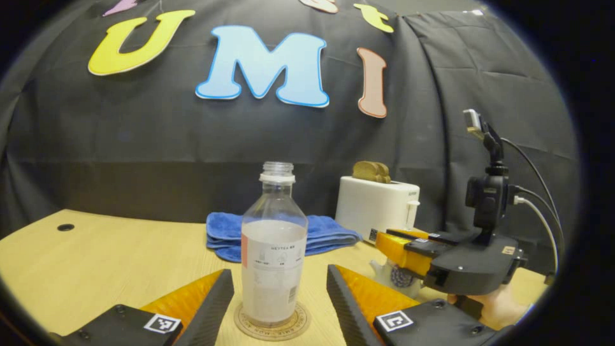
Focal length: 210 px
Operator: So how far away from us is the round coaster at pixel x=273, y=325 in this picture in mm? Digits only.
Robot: 163
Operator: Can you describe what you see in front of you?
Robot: A clear bottle with a white label stands on a round mat on a light wooden table, between my gripper's fingers. Behind it are a blue cloth and a white toaster with bread in it, and another gripper device is on the right. A black curtain with colourful letters hangs in the background.
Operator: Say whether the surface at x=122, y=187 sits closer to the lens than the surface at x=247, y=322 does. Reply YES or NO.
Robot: NO
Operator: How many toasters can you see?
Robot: Just one.
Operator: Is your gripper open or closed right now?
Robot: It's open.
